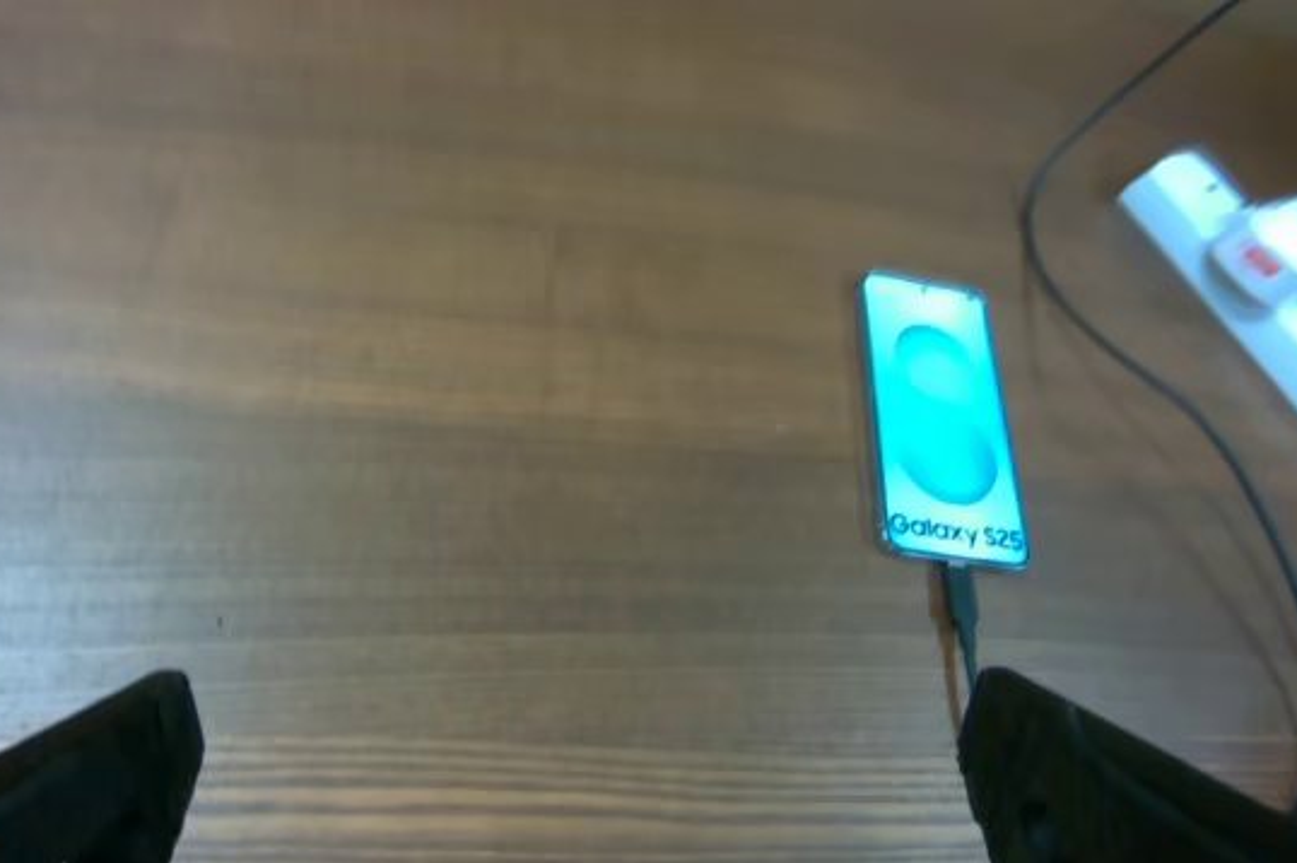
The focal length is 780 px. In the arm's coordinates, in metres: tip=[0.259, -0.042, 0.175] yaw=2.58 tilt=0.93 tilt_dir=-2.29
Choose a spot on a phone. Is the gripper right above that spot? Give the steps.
Phone: at (946, 471)
Spot straight below the gripper: (459, 777)
Offset right in the picture ≈ 0.208 m
Offset up in the picture ≈ 0.131 m
Picture right, in the arm's axes = (cos(yaw), sin(yaw)) = (cos(2.58), sin(2.58)) = (-0.846, 0.533)
Picture up, in the arm's axes = (-sin(yaw), cos(yaw)) = (-0.533, -0.846)
Move = offset right · picture right + offset up · picture up = 0.208 · (-0.846, 0.533) + 0.131 · (-0.533, -0.846) = (-0.246, 0.000) m
Target = tip + move = (0.259, -0.042) + (-0.246, 0.000) = (0.013, -0.042) m
Length of the move = √((-0.246)² + 0.000²) = 0.246 m
Lined up (within 0.02 m)? 0.246 ≥ 0.02, so no
